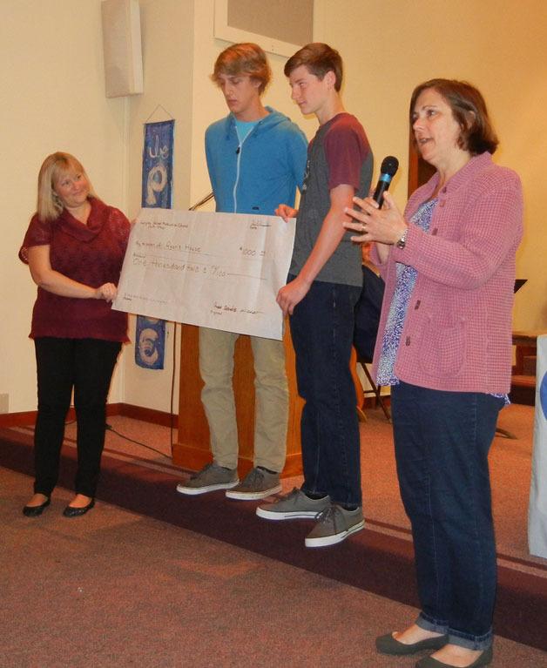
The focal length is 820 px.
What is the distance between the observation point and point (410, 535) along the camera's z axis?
2.96 meters

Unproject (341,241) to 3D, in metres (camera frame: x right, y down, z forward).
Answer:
(0.22, -0.30, 2.70)

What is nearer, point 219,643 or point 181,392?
point 219,643

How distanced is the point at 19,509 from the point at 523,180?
562cm

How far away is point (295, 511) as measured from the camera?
2.92 m

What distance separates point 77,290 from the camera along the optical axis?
3299mm

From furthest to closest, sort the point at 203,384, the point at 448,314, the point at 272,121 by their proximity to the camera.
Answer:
the point at 203,384 → the point at 272,121 → the point at 448,314

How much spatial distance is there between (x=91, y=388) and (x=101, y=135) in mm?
2303

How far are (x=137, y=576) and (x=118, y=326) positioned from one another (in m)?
1.07

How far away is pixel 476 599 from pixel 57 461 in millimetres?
2092

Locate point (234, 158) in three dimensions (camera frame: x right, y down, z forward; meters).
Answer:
(-0.15, -0.66, 3.10)

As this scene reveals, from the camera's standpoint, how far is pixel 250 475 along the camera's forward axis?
10.6ft

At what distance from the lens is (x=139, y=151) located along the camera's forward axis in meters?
5.15

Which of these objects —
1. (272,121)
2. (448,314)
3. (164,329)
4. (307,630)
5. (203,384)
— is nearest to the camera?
(448,314)

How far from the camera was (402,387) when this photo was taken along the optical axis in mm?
2068

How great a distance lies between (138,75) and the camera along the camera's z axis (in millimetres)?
4988

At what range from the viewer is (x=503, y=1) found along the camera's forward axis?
22.8 feet

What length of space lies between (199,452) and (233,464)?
0.57 metres

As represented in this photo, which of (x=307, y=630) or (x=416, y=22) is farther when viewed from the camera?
(x=416, y=22)

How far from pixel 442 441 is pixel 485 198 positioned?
0.59m

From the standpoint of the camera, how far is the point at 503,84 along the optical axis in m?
7.04

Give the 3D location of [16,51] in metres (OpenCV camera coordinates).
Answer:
(-1.48, -1.62, 4.74)

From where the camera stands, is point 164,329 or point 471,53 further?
point 471,53
